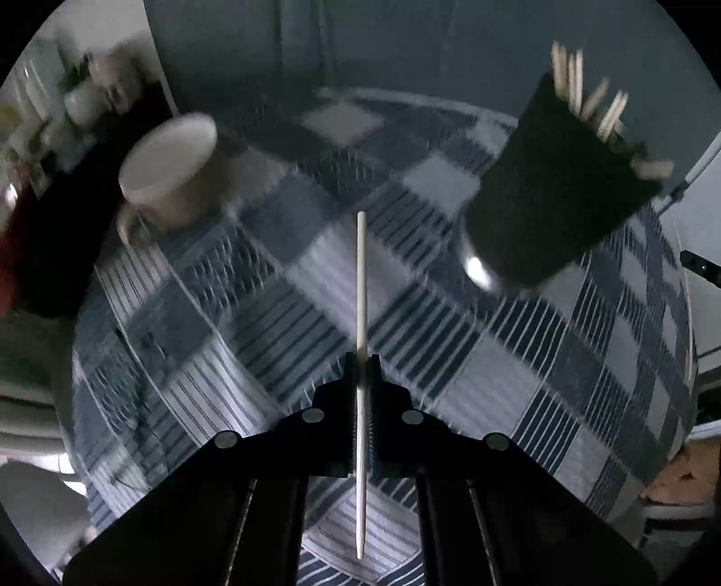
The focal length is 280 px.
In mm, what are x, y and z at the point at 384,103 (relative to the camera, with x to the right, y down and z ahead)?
(36, -266, 320)

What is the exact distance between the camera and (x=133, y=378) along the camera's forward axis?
0.547 ft

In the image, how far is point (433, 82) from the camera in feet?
0.97

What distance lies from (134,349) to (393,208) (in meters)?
0.27

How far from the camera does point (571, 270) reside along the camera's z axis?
24.9 cm

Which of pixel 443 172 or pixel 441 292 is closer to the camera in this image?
pixel 441 292

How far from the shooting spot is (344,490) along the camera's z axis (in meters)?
0.16

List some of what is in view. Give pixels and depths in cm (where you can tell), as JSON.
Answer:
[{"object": "dark holder", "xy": [559, 198], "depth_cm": 12.8}, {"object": "pale chopstick", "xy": [361, 288]}, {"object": "cream ceramic mug", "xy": [173, 173], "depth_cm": 17.5}]

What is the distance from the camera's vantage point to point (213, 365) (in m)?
0.18

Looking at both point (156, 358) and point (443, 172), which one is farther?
point (443, 172)

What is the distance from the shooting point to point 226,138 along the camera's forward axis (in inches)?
10.65

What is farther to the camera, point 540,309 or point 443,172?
point 443,172

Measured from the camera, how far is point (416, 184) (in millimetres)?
264

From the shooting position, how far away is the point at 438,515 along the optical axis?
4.4 cm

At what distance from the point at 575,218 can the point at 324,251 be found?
0.623 feet

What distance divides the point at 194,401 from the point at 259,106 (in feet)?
1.18

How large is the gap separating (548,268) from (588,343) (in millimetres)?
126

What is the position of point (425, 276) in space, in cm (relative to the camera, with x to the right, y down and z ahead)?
(5.5, -1.4, 22.6)
